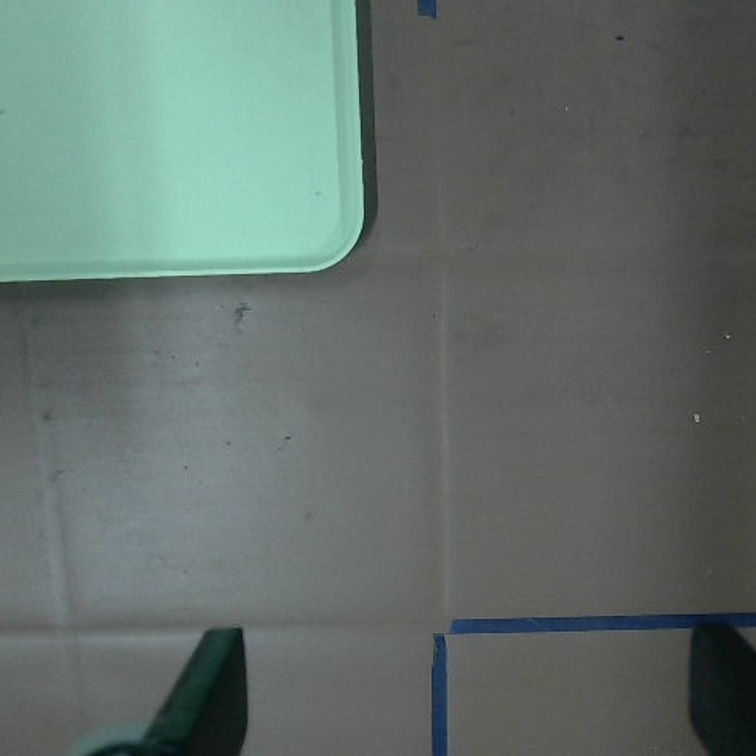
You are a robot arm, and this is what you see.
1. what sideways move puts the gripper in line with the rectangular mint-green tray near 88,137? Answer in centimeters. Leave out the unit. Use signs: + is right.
-19.8
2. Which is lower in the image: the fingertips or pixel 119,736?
pixel 119,736
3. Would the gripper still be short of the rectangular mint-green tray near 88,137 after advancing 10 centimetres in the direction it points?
yes
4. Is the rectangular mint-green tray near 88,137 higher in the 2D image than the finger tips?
yes
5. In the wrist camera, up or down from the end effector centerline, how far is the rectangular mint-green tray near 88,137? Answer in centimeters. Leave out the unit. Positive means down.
-16.9
